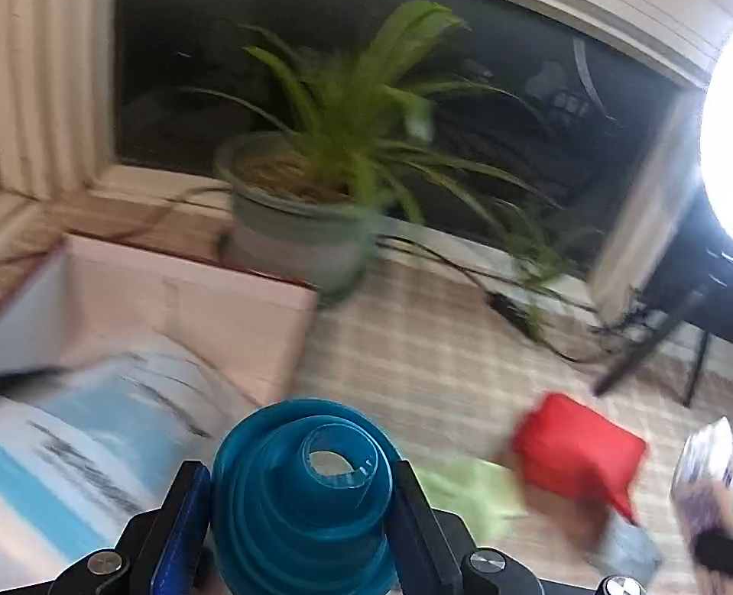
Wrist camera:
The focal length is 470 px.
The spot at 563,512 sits 0.324 m from the camera.
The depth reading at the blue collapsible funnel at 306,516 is 0.097 m.
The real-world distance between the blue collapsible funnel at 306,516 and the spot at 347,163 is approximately 0.333 m.
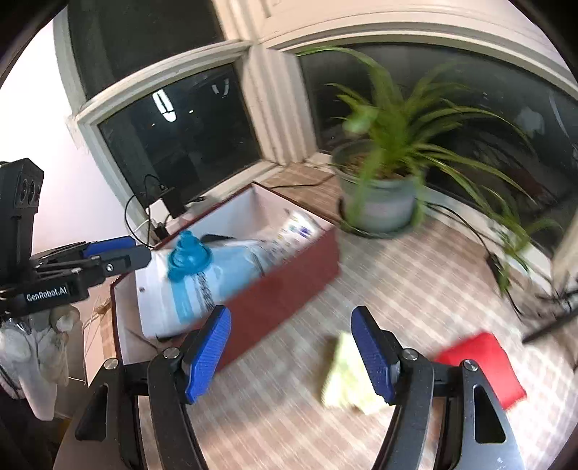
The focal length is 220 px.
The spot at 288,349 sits 0.261 m from the camera.
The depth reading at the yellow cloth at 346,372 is 0.213 m.
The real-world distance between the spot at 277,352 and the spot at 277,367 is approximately 0.021 m.
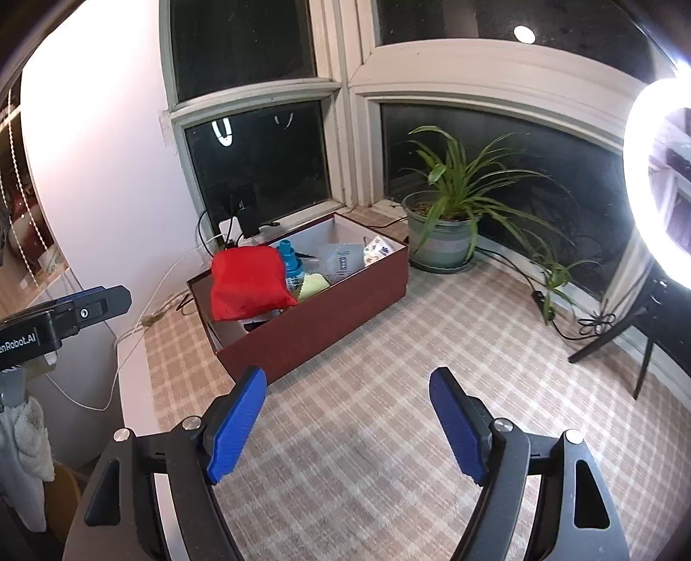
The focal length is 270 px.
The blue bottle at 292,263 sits 0.390 m from the camera.
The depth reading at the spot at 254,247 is 0.351 m.
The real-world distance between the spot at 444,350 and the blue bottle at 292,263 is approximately 0.258 m.
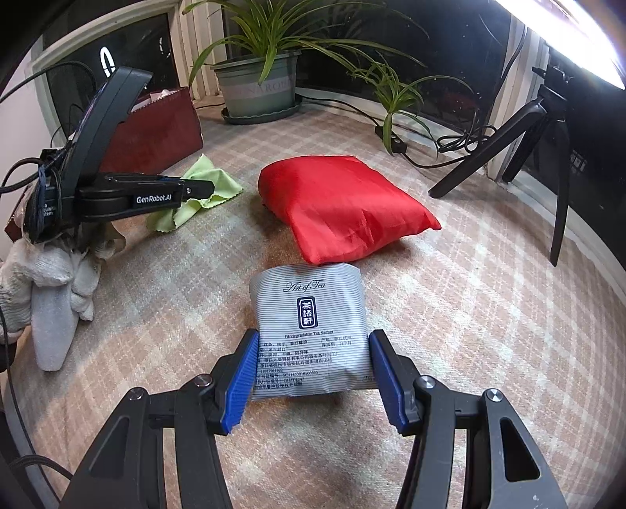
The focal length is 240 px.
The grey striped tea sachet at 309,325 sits 0.117 m from the camera.
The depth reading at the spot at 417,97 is 0.230 m.
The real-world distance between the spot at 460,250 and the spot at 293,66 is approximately 0.366 m.
